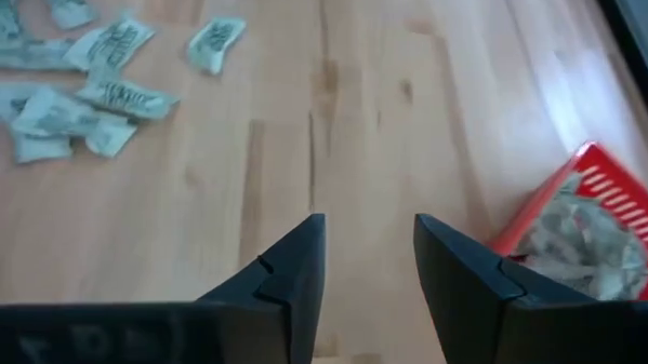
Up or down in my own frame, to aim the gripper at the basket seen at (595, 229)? The gripper should go down.
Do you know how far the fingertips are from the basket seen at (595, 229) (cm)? Looks like 20.5 centimeters.
